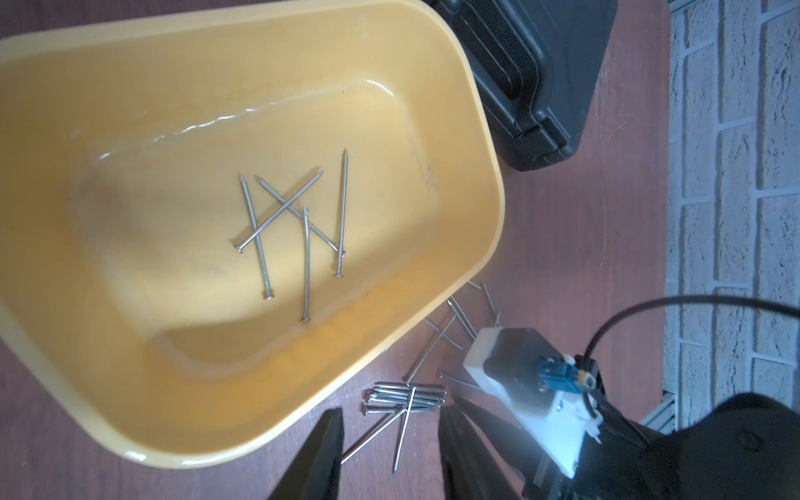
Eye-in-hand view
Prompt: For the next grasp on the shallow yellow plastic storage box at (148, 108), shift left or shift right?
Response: left

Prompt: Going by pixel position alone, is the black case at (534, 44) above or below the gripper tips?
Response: above

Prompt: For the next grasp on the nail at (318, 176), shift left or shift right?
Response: left

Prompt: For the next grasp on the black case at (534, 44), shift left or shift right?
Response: right

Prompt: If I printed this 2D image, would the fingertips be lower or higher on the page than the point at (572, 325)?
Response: lower

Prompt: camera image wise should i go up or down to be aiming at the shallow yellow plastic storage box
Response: up

